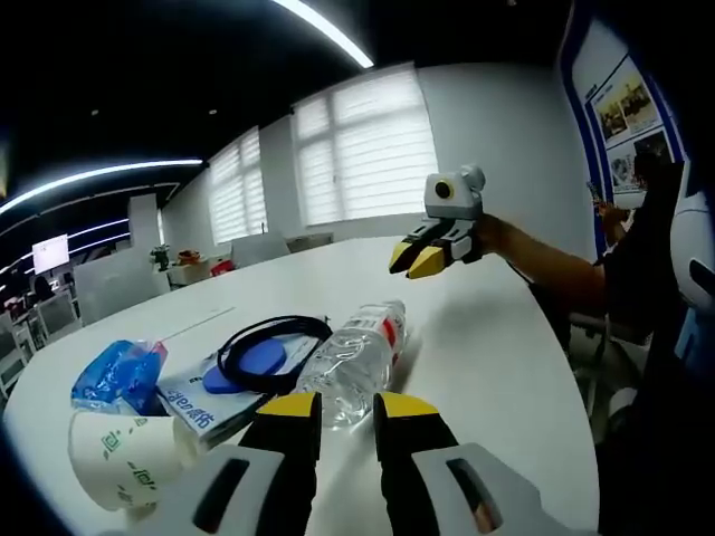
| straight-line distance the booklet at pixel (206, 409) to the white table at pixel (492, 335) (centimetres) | 30 |
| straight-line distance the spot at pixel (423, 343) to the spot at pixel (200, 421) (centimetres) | 23 |
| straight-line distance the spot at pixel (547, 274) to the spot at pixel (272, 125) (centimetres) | 350 |
